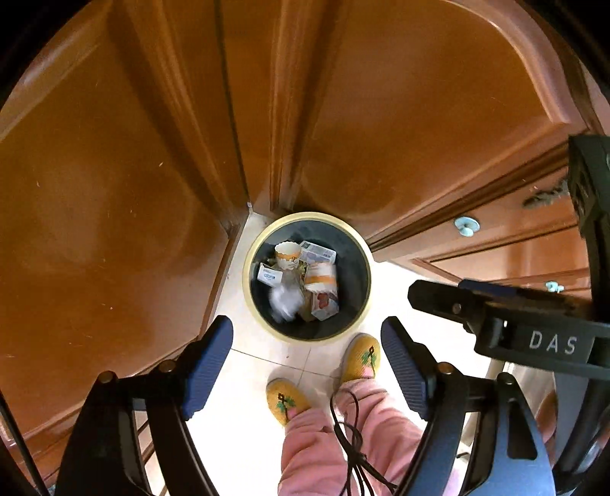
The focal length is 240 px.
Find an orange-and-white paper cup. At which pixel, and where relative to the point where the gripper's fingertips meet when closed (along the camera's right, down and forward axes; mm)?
(320, 279), offset (37, 10, 382)

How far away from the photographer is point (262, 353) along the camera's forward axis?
580mm

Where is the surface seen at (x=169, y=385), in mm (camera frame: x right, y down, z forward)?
(-47, 44, 64)

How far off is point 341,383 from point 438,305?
572 millimetres

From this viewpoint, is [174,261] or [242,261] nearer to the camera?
[174,261]

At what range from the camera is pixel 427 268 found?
0.565m

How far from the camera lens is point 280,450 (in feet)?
1.756

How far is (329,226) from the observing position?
1.456ft

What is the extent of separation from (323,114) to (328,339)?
0.344 m

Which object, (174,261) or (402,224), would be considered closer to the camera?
(174,261)

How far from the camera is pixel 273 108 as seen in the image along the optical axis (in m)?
0.208

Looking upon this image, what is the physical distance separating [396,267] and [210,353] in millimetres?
658

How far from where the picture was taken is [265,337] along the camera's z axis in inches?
23.13

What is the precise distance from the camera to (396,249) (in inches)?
18.33

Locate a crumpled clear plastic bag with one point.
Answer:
[284,301]

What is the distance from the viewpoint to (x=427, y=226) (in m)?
0.324

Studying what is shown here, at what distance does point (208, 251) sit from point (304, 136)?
0.763 feet

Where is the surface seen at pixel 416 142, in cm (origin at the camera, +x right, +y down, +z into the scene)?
(10.8, -11.1, 18.9)

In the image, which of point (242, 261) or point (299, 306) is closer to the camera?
point (299, 306)
